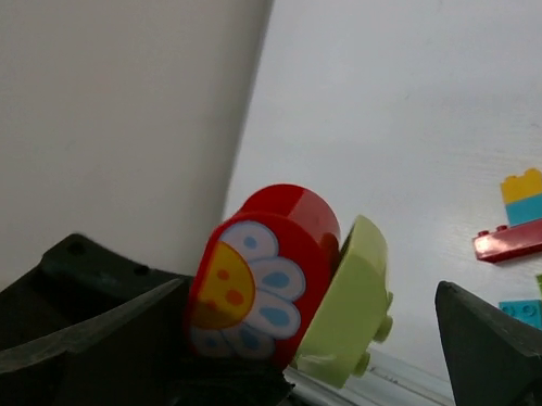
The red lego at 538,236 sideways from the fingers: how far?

right by 16.4 cm

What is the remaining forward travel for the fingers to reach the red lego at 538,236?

around 12.8 cm

